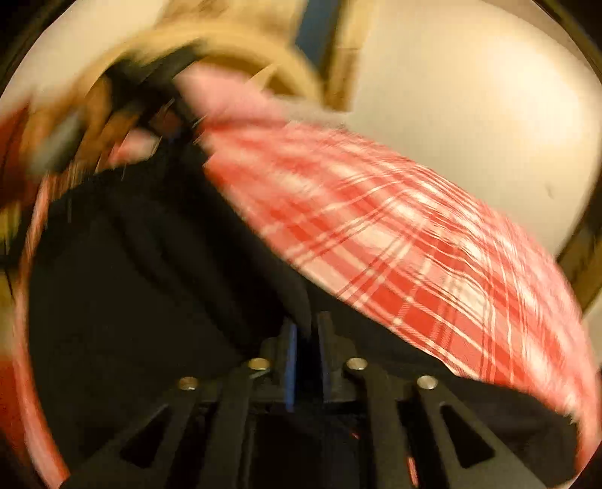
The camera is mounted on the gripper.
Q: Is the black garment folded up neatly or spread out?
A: spread out
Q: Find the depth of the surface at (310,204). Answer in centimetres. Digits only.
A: 31.9
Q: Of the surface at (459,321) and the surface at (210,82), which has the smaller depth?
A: surface at (459,321)
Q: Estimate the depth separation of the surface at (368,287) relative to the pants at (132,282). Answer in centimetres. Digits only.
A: 8.8
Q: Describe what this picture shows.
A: A gripper's dark jaws are in front of a black piece of clothing lying on a bed, with a pale wall behind and another dark gripper blurred at the upper left.
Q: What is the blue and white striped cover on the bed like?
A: The cover on the bed is red and white with a checked pattern, not blue and white stripes.
